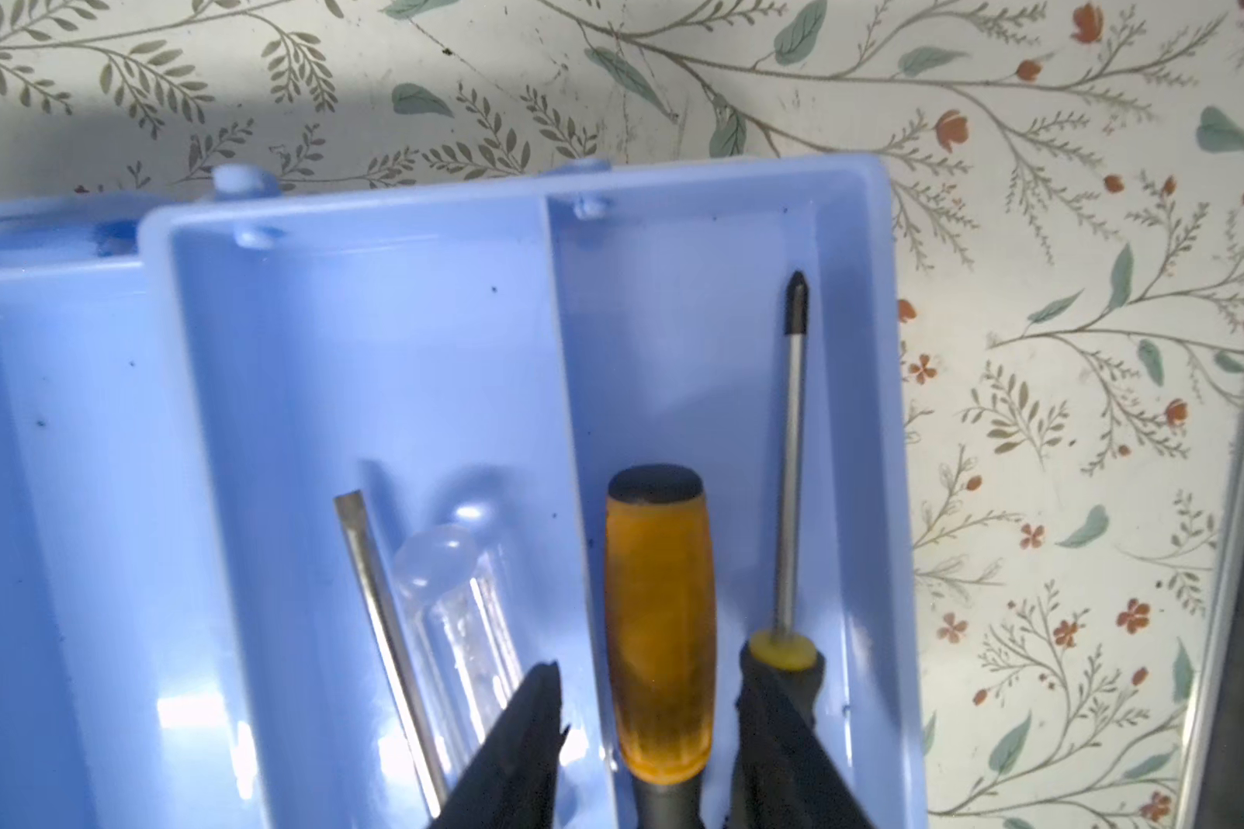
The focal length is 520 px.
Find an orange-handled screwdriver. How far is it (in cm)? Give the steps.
Pixel: (661, 619)
Edge pixels: (609, 670), (716, 667)
Span in the image = √((716 - 609)² + (670 - 667)²) = 107 px
True span ≈ 2.0 cm
Distance from the camera = focal length × true span / span in the image = 520 × 2.0 / 107 = 9.7 cm
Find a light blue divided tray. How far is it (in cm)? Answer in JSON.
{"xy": [459, 345], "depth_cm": 10.8}
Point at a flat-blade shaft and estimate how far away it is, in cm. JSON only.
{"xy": [386, 626], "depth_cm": 10.5}
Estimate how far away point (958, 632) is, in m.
0.24
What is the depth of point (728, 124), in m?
0.22
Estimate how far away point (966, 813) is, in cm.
25.3
